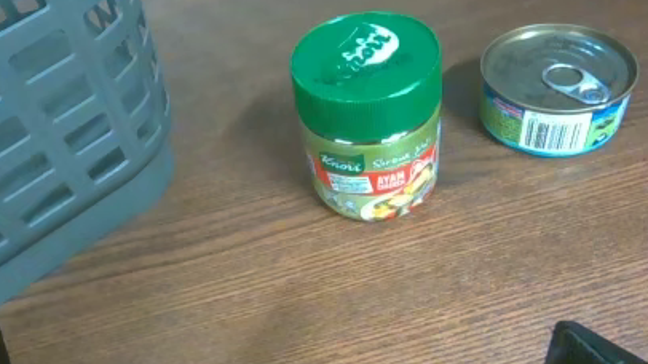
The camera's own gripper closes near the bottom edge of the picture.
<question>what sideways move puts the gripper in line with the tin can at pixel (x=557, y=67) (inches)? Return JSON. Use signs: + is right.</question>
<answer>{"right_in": 5.7}</answer>
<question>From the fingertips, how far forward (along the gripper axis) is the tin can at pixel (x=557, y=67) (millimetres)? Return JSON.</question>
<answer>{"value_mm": 199}</answer>
